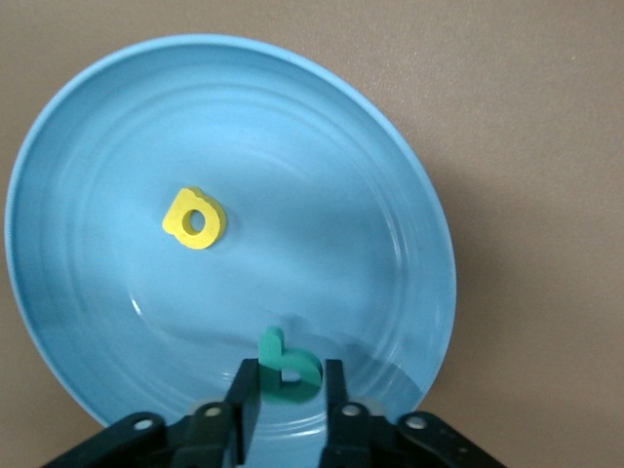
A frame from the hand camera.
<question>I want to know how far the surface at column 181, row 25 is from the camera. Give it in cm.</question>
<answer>15.8</answer>
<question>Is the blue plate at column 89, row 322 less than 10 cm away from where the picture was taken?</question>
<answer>No</answer>
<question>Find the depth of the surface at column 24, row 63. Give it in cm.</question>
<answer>17.2</answer>
